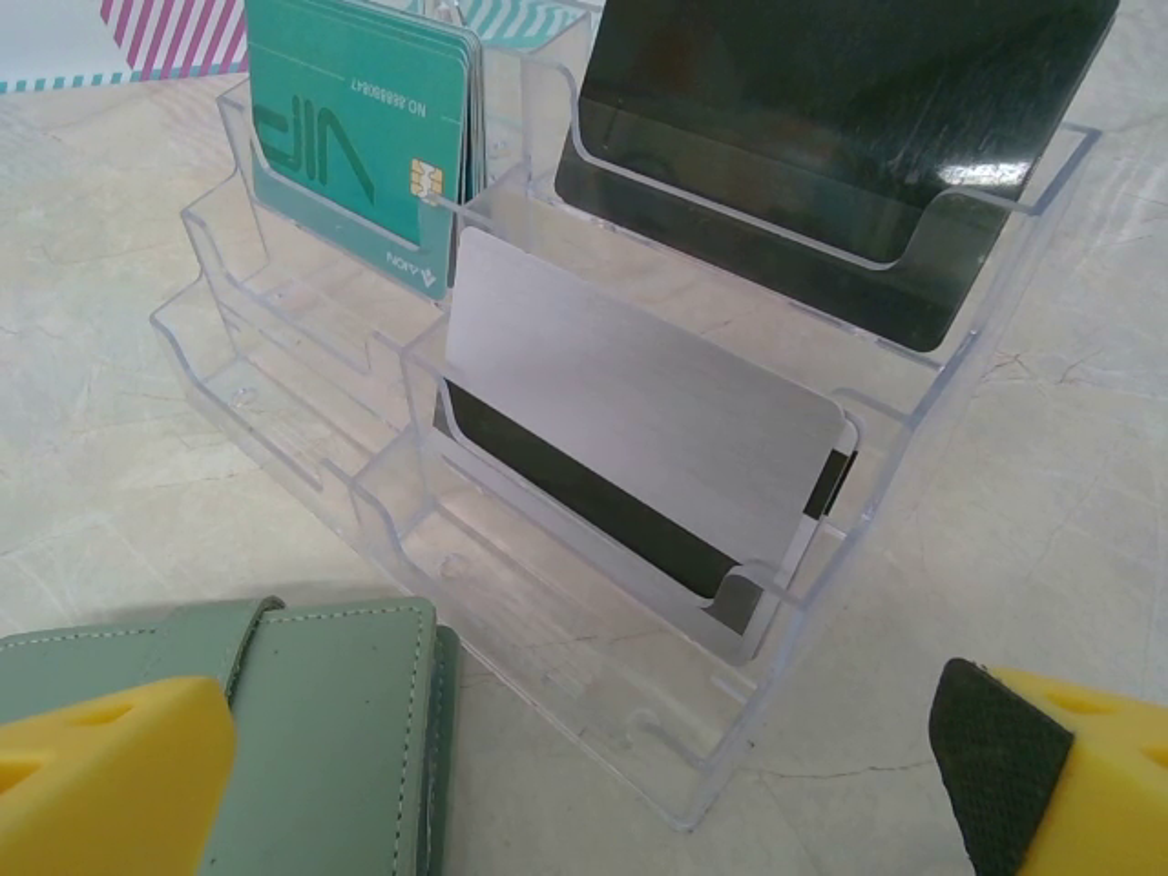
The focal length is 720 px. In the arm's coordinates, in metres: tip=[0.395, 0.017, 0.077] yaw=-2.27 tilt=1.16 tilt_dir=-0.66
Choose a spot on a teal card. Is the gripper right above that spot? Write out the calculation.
Teal card: pixel (365, 128)
Spot straight below the gripper: (615, 825)
Gap right in the image ≈ -0.050 m
Gap up in the image ≈ 0.136 m
Image right, in the arm's axes = (cos(yaw), sin(yaw)) = (cos(-2.27), sin(-2.27)) = (-0.644, -0.765)
Image up, in the arm's axes = (-sin(yaw), cos(yaw)) = (0.765, -0.644)
Move = gap right × image right + gap up × image up = -0.050 × (-0.644, -0.765) + 0.136 × (0.765, -0.644) = (0.136, -0.049) m
Goal = tip + move = (0.395, 0.017) + (0.136, -0.049) = (0.531, -0.032) m
Length of the move = √(0.136² + (-0.049)²) = 0.145 m
Lined up (within 0.02 m)? 0.145 ≥ 0.02, so no
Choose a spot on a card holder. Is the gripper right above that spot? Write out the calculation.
Card holder: pixel (329, 730)
Spot straight below the gripper: (615, 825)
Gap right in the image ≈ -0.054 m
Gap up in the image ≈ 0.012 m
Image right, in the arm's axes = (cos(yaw), sin(yaw)) = (cos(-2.27), sin(-2.27)) = (-0.644, -0.765)
Image up, in the arm's axes = (-sin(yaw), cos(yaw)) = (0.765, -0.644)
Move = gap right × image right + gap up × image up = -0.054 × (-0.644, -0.765) + 0.012 × (0.765, -0.644) = (0.044, 0.034) m
Goal = tip + move = (0.395, 0.017) + (0.044, 0.034) = (0.439, 0.051) m
Length of the move = √(0.044² + 0.034²) = 0.056 m
Lined up (within 0.02 m)? 0.056 ≥ 0.02, so no
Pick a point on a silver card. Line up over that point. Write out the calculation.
Silver card: pixel (639, 411)
Spot straight below the gripper: (615, 825)
Gap right in the image ≈ 0.011 m
Gap up in the image ≈ 0.056 m
Image right, in the arm's axes = (cos(yaw), sin(yaw)) = (cos(-2.27), sin(-2.27)) = (-0.644, -0.765)
Image up, in the arm's axes = (-sin(yaw), cos(yaw)) = (0.765, -0.644)
Move = gap right × image right + gap up × image up = 0.011 × (-0.644, -0.765) + 0.056 × (0.765, -0.644) = (0.036, -0.044) m
Goal = tip + move = (0.395, 0.017) + (0.036, -0.044) = (0.431, -0.027) m
Length of the move = √(0.036² + (-0.044)²) = 0.057 m
Lined up before the move (within 0.02 m)? 0.057 ≥ 0.02, so no
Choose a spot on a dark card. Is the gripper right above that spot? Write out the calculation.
Dark card: pixel (822, 128)
Spot straight below the gripper: (615, 825)
Gap right in the image ≈ 0.043 m
Gap up in the image ≈ 0.084 m
Image right, in the arm's axes = (cos(yaw), sin(yaw)) = (cos(-2.27), sin(-2.27)) = (-0.644, -0.765)
Image up, in the arm's axes = (-sin(yaw), cos(yaw)) = (0.765, -0.644)
Move = gap right × image right + gap up × image up = 0.043 × (-0.644, -0.765) + 0.084 × (0.765, -0.644) = (0.037, -0.087) m
Goal = tip + move = (0.395, 0.017) + (0.037, -0.087) = (0.432, -0.070) m
Length of the move = √(0.037² + (-0.087)²) = 0.095 m
Lined up (within 0.02 m)? 0.095 ≥ 0.02, so no
